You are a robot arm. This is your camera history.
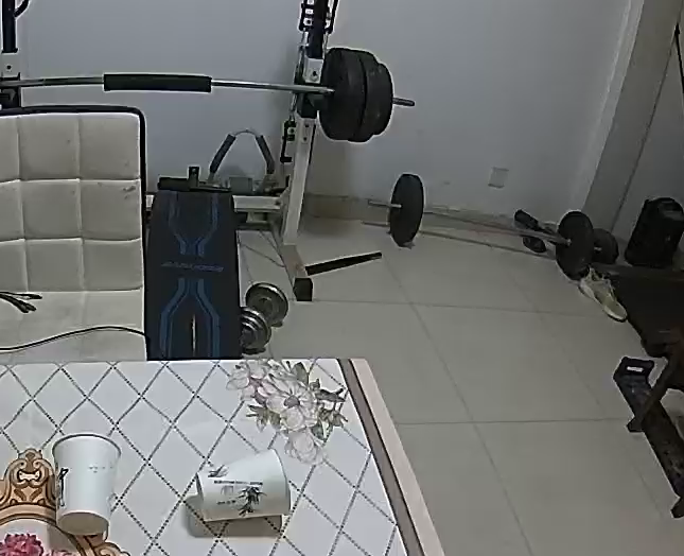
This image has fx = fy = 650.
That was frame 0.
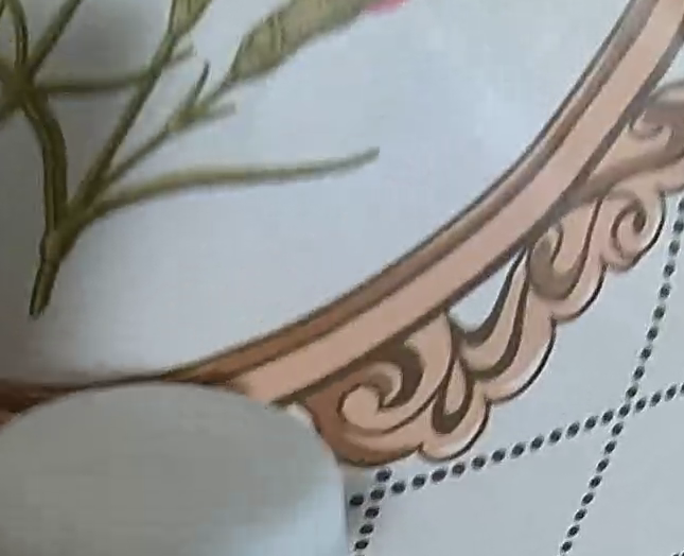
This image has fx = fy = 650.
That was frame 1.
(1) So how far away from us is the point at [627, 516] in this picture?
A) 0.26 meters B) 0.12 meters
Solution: B)
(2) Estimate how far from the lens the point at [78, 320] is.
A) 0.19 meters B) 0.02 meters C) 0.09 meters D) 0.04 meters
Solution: C)
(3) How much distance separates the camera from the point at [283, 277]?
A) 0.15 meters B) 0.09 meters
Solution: B)
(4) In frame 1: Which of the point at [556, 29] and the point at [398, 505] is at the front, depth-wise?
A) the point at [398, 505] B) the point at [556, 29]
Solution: B)
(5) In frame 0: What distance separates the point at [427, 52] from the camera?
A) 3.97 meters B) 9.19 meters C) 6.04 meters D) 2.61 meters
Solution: D)
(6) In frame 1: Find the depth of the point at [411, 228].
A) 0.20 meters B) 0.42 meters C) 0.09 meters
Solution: C)
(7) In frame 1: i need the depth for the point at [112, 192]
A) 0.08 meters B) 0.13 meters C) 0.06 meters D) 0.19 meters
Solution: A)
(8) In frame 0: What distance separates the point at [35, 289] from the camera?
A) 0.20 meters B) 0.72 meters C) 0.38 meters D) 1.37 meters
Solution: D)
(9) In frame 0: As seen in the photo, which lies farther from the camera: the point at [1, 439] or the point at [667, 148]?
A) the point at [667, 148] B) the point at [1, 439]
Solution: A)
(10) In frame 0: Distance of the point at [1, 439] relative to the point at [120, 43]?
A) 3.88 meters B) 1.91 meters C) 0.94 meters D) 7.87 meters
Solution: B)
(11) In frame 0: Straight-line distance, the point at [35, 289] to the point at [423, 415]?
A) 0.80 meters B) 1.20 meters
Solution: B)
